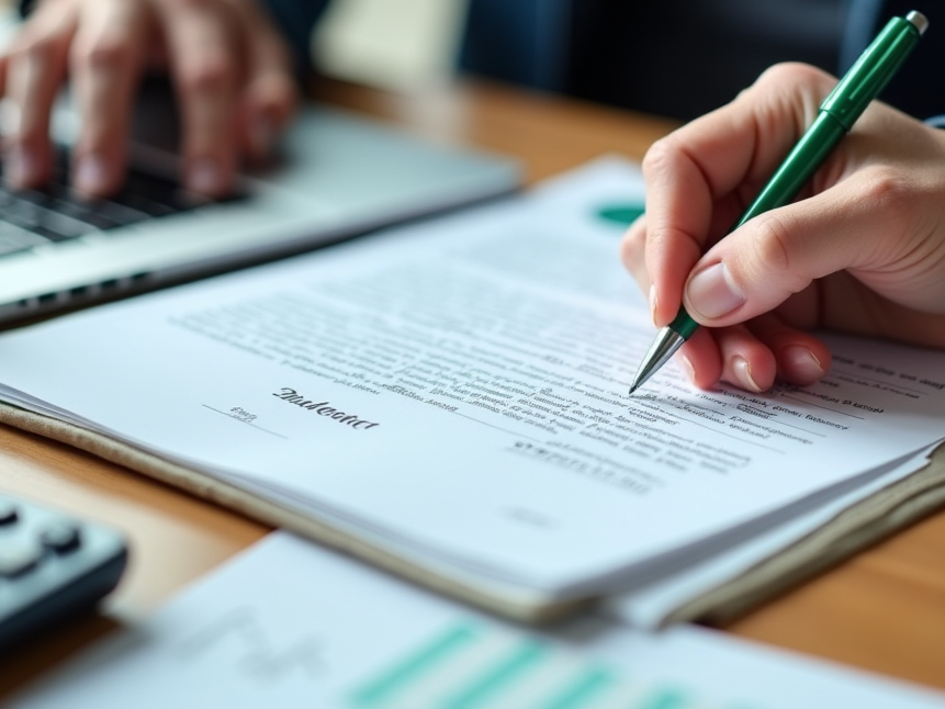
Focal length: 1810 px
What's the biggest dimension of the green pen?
130 mm
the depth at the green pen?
493 mm
